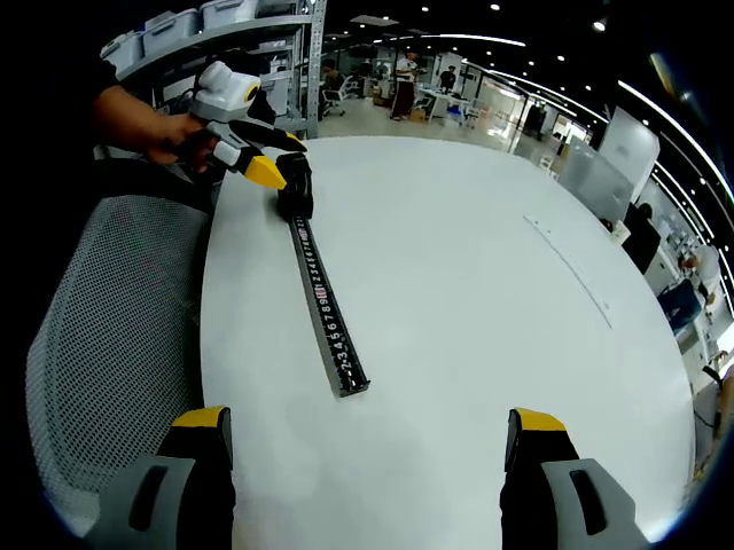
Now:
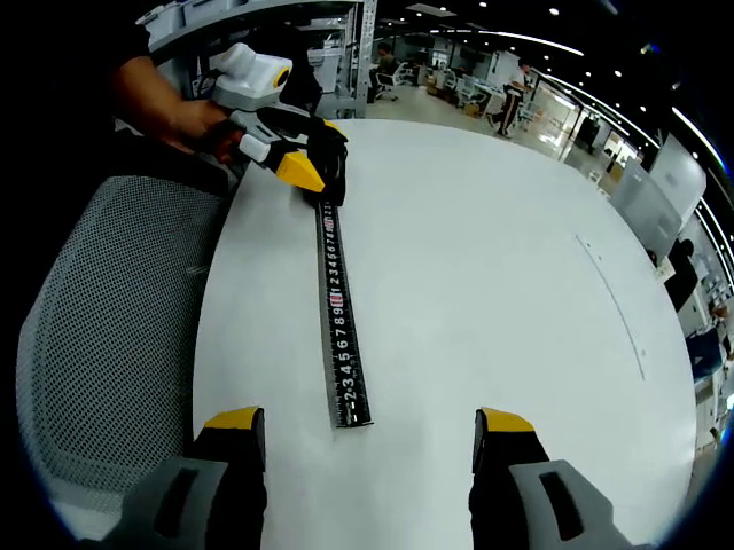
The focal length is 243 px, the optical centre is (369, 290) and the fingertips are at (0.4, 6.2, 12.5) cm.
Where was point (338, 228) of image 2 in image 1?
[312, 237]
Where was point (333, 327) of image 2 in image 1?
[322, 314]
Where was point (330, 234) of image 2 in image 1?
[306, 242]
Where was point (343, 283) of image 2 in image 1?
[324, 279]
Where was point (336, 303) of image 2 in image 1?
[321, 295]
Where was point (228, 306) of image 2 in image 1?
[226, 315]
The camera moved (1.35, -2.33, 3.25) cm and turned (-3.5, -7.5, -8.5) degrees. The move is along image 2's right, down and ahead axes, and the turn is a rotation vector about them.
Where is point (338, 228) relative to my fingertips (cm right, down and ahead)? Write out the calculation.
In image 1: (312, 237)
Lens distortion: too large to triangulate
Depth ≈ 25.0 cm
Right of the camera ≈ -3.2 cm
Down from the camera ≈ -6.6 cm
From the fingertips = (right, down, depth) - fingertips = (-3.2, -6.6, 25.0) - (0.4, 6.2, 12.5) = (-3.6, -12.8, 12.5) cm
Between the fingers? no
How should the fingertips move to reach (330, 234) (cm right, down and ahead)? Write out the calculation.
In image 1: (306, 242)
Lens distortion: too large to triangulate
Depth ≈ 24.2 cm
Right of the camera ≈ -4.0 cm
Down from the camera ≈ -5.8 cm
From the fingertips = (right, down, depth) - fingertips = (-4.0, -5.8, 24.2) - (0.4, 6.2, 12.5) = (-4.4, -12.0, 11.7) cm
Between the fingers? no
